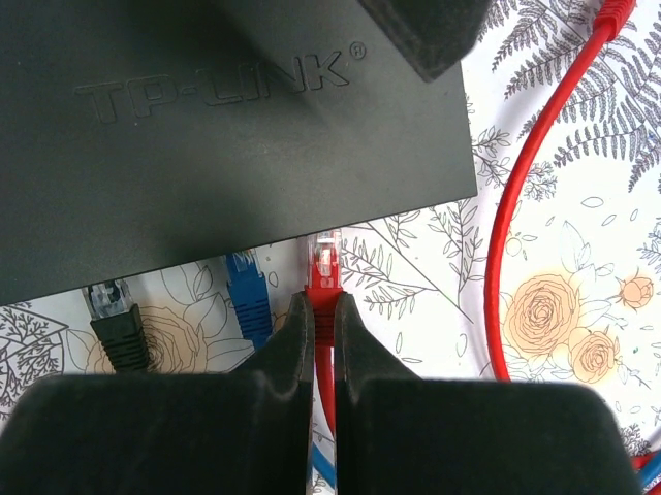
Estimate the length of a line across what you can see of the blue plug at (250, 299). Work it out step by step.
Actual span ≈ 1.2 cm
Endpoints: (233, 304), (268, 295)
Apparent span = √((268 − 233)² + (304 − 295)²) = 36 px
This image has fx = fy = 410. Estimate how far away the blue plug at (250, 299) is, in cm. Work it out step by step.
Distance from the camera = focal length × actual span ÷ apparent span = 410 × 1.2 ÷ 36 = 13.7 cm
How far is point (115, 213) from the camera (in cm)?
11.2
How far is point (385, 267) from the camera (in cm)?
16.7
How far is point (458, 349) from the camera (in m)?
0.181
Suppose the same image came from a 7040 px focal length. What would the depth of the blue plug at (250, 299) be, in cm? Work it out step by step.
Distance from the camera = focal length × actual span ÷ apparent span = 7040 × 1.2 ÷ 36 = 234.7 cm
